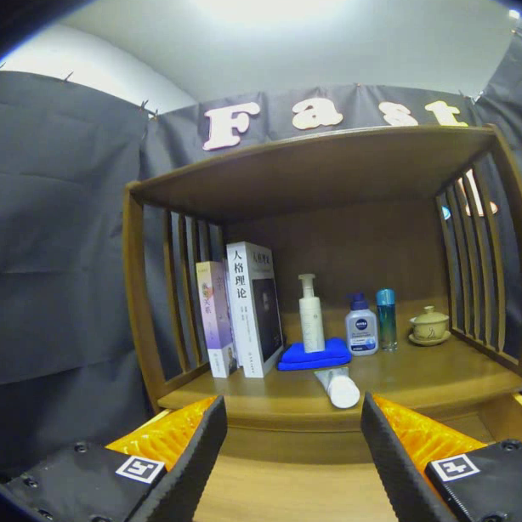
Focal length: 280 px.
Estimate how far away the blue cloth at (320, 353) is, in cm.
51.1
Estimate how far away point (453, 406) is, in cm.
26.7
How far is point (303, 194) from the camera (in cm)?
51.4
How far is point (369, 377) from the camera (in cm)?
40.3
